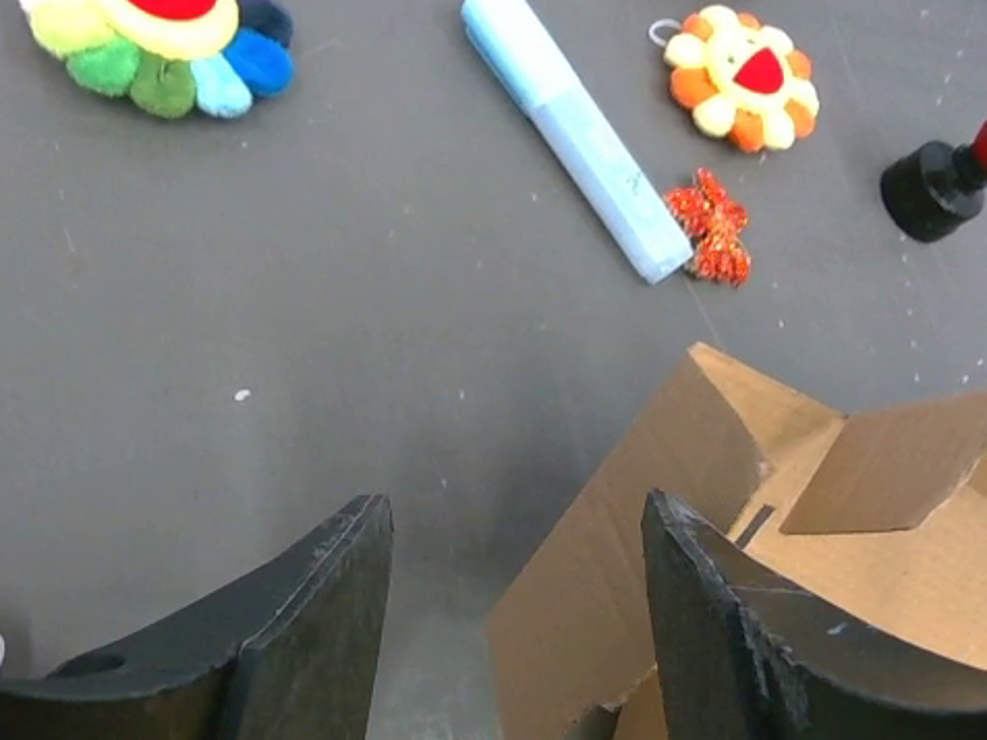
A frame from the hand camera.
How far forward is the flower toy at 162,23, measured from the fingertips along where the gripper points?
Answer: about 13.7cm
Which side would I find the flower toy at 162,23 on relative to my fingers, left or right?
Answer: left
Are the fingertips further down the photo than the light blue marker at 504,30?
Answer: yes
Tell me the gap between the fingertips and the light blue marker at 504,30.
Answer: about 19.5cm
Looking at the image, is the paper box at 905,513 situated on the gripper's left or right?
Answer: right
